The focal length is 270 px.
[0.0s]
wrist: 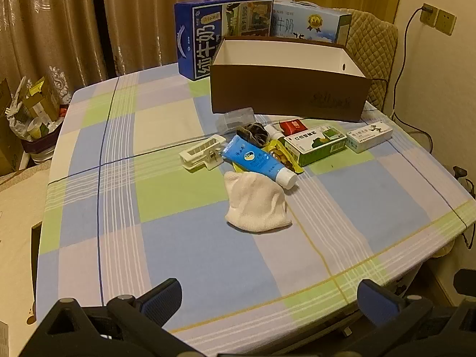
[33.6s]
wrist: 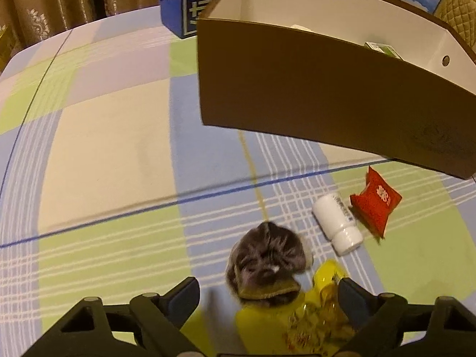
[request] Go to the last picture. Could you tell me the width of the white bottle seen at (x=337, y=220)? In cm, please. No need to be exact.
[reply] Around 3 centimetres across.
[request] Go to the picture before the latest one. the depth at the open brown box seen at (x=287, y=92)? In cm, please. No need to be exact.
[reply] Depth: 53 centimetres.
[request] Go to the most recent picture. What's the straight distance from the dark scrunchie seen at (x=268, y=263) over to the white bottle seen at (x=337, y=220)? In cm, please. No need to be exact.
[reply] Somewhere around 7 centimetres.
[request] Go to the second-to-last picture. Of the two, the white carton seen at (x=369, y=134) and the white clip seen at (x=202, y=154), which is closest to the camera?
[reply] That's the white clip.
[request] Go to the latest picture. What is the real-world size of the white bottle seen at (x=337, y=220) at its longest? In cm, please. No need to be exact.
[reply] Best guess, 5 centimetres.
